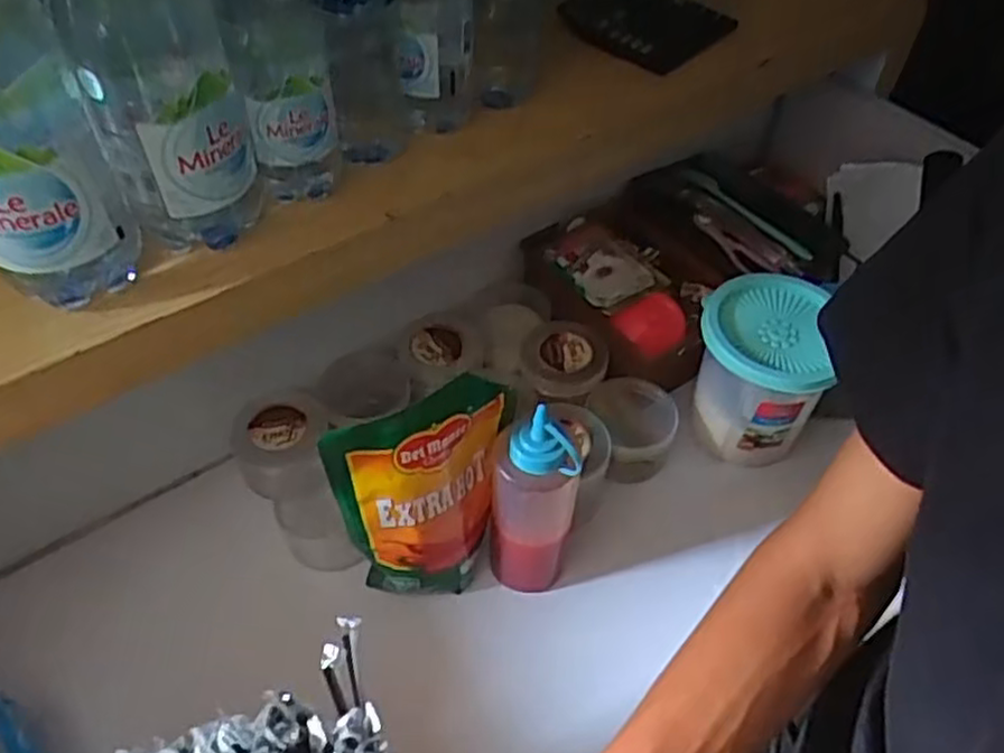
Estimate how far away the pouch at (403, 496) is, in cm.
60.6
